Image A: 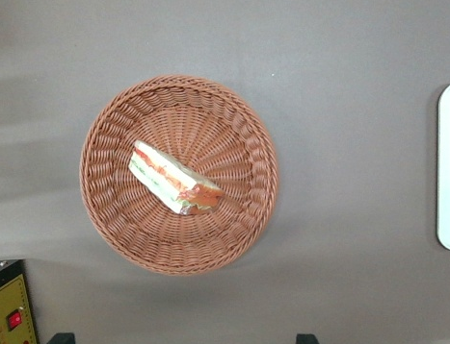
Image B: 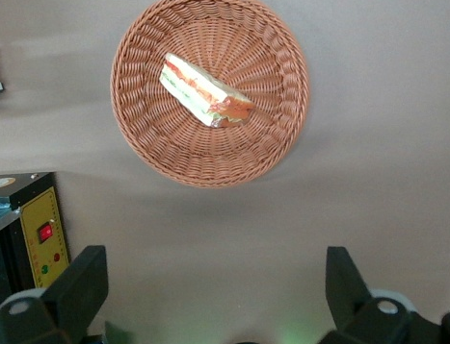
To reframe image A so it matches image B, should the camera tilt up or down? Down.
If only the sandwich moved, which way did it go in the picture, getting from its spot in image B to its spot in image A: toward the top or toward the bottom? Toward the bottom.
